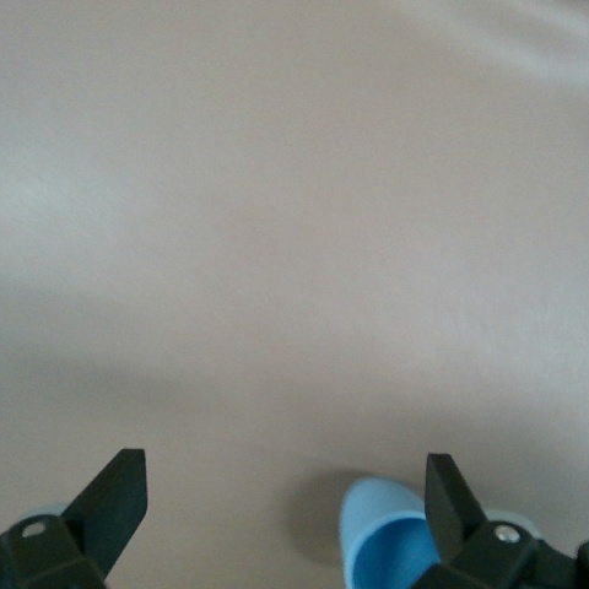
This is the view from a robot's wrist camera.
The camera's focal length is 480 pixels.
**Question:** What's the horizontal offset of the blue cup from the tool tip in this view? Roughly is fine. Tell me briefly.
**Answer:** 7 cm to the right, approximately.

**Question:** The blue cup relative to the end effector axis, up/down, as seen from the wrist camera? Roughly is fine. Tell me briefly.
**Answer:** Target offset 12 cm down.

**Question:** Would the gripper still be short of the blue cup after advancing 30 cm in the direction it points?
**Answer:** no

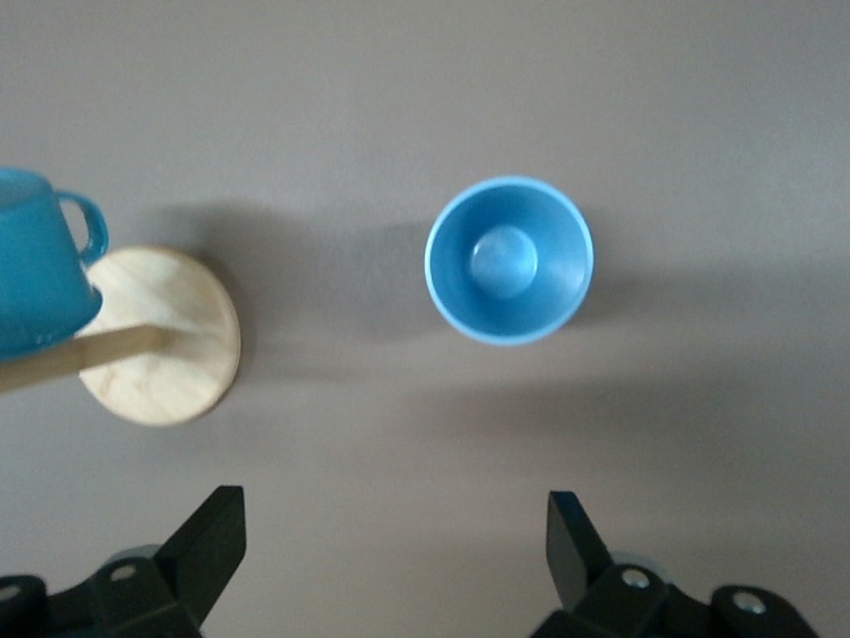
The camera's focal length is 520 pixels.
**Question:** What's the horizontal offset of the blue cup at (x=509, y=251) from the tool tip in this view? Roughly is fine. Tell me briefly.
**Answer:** 6 cm to the right, approximately.

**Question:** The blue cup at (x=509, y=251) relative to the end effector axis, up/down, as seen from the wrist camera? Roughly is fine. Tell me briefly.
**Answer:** Target offset 9 cm up.

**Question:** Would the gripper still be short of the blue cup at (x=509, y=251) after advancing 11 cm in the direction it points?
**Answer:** yes

